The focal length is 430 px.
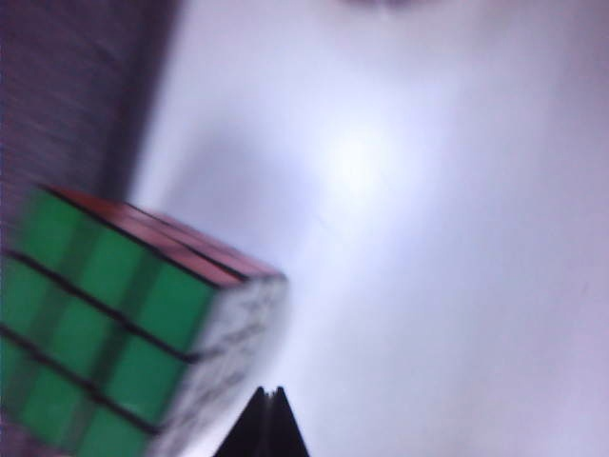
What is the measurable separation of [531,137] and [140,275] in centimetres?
13.0

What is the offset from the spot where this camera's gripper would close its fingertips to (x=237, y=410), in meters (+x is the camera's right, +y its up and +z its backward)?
(-0.018, -0.031, -0.065)

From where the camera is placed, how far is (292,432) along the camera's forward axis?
81mm

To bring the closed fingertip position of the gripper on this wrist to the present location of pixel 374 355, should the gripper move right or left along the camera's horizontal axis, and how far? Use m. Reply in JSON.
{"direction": "right", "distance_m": 0.032}

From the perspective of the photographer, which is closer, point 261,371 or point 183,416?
point 183,416

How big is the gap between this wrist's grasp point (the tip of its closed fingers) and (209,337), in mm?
25

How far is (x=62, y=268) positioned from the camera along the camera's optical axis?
115 millimetres

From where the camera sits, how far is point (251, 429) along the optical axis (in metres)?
0.082

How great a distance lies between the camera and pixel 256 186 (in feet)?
0.543

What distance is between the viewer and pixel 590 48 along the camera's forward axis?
0.469 ft

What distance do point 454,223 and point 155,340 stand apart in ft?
0.334

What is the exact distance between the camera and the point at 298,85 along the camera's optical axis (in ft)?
0.539

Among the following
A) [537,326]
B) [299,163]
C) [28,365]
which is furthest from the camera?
[299,163]

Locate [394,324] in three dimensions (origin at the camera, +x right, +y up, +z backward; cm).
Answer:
(3.0, -3.4, -15.1)

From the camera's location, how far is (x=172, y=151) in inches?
6.83

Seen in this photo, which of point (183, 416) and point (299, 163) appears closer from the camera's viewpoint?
point (183, 416)

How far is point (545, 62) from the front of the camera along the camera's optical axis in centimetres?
14.6

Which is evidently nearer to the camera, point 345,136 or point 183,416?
point 183,416

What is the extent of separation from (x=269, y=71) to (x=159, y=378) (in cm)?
11.6

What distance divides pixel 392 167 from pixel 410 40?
0.046m

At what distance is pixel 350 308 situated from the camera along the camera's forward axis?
15.5 cm

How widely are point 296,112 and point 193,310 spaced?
3.50 inches

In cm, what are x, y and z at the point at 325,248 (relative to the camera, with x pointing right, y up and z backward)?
(0.6, -0.8, -15.8)

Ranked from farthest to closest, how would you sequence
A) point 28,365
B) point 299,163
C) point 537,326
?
1. point 299,163
2. point 537,326
3. point 28,365

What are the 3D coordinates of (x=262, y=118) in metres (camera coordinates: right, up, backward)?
(-0.018, 0.042, -0.167)

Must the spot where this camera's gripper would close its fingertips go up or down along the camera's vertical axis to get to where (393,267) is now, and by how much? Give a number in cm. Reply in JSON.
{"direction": "up", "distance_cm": 2.3}

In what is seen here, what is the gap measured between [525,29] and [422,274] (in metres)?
0.091
